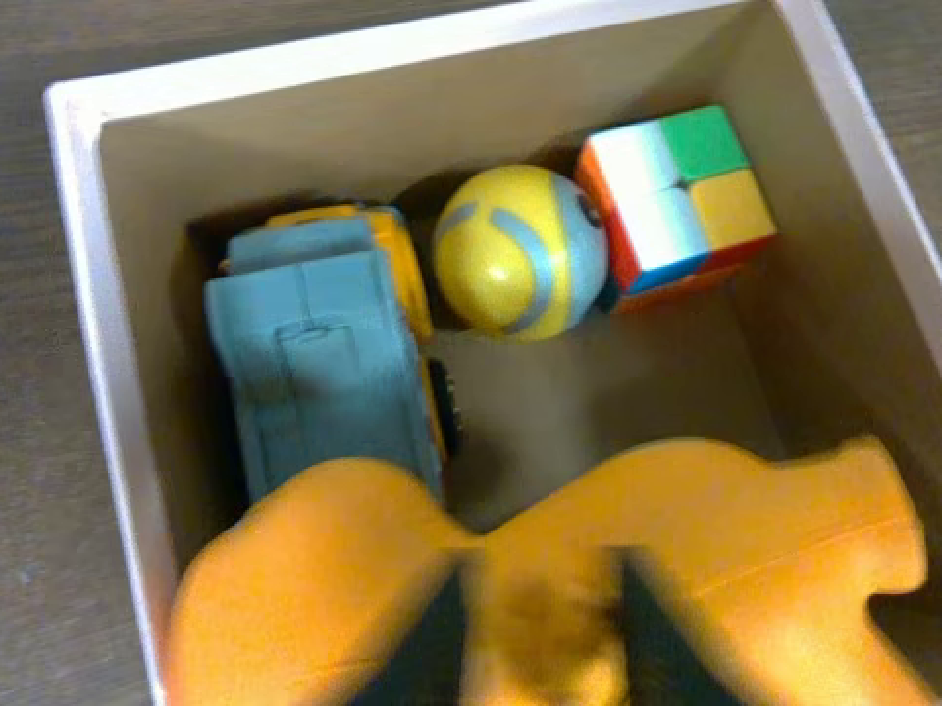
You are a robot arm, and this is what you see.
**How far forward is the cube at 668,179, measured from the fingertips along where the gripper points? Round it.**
6 inches.

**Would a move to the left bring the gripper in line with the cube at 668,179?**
No.

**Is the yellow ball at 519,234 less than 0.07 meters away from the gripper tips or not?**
No.

